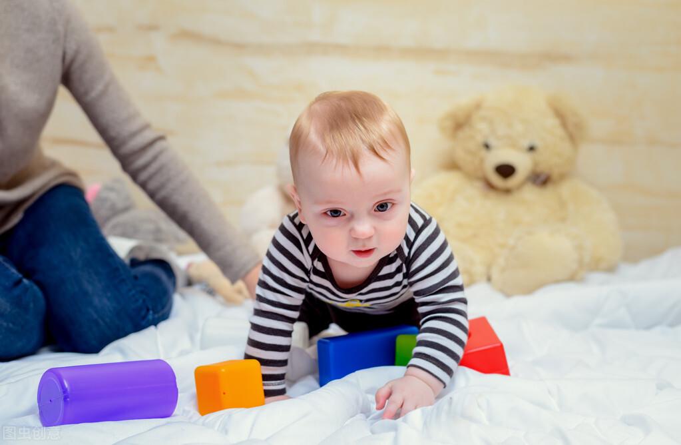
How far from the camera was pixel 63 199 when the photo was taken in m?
1.06

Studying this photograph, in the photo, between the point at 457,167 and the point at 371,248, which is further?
the point at 457,167

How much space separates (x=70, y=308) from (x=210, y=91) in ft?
2.41

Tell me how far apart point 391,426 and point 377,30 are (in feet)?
3.61

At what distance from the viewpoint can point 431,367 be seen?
0.75 metres

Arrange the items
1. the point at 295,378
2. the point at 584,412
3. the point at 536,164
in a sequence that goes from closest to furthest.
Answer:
the point at 584,412 < the point at 295,378 < the point at 536,164

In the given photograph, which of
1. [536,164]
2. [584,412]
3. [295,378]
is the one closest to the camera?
[584,412]

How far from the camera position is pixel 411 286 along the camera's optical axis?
0.83 meters

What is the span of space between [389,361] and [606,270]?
0.75 meters

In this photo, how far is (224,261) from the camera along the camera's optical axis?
1061mm

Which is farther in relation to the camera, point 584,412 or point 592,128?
point 592,128

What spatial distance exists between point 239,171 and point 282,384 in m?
0.87

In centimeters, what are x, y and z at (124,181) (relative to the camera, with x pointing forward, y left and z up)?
(155, 53, 10)

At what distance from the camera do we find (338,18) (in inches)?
60.0

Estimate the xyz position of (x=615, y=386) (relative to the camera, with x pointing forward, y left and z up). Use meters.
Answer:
(0.74, -0.32, -0.19)

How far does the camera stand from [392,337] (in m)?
0.87

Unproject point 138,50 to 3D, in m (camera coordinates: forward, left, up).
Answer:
(1.52, 0.49, 0.41)

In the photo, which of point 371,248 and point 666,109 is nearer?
point 371,248

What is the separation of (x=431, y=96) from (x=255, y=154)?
461 millimetres

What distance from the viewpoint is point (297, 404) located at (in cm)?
68

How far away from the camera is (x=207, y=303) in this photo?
1192mm

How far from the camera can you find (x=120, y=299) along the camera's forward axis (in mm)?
996
